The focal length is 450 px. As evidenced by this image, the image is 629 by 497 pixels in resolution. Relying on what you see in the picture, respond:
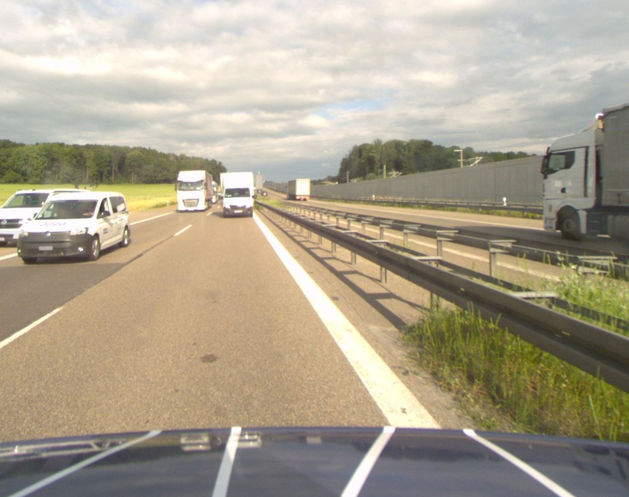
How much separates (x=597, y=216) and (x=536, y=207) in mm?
21530

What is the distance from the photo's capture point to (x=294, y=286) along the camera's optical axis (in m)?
8.27

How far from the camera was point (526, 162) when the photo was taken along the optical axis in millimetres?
42349

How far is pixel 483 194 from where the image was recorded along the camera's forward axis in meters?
48.8

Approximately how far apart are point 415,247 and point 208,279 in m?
7.58

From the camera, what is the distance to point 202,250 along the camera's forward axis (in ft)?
43.6

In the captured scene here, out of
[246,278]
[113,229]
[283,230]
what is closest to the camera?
[246,278]

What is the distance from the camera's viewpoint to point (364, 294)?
762 centimetres

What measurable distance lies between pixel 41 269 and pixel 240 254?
510cm

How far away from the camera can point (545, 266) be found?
677 cm

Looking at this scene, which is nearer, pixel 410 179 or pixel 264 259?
pixel 264 259

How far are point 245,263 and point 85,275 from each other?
3.65 meters

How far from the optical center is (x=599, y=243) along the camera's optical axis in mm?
16813

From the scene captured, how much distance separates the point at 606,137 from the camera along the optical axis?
48.9ft

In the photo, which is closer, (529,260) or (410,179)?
(529,260)

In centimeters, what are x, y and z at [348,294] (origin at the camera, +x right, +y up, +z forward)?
(44, -72, 763)

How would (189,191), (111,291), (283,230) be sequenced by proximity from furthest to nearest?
1. (189,191)
2. (283,230)
3. (111,291)

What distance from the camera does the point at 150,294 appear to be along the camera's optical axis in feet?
24.7

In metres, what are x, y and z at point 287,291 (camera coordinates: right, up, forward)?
(-0.55, -0.71, 7.84)

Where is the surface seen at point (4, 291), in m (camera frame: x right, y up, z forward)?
(-5.76, -0.83, 7.60)

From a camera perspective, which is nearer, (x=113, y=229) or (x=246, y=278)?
(x=246, y=278)

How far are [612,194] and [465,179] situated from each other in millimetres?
38303

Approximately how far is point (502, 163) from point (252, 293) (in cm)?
4282
